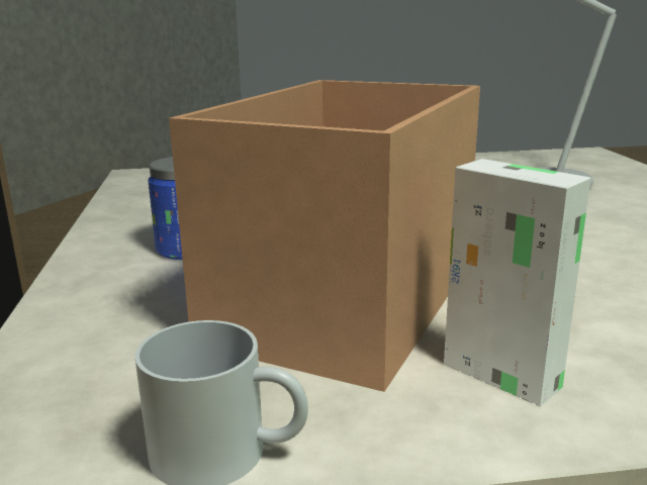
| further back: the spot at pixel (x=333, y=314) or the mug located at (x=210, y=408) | The spot at pixel (x=333, y=314). |
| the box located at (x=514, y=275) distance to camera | 50.9 cm. |
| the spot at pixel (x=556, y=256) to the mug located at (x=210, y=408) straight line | 27.2 cm. |
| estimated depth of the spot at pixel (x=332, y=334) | 55.1 cm. |
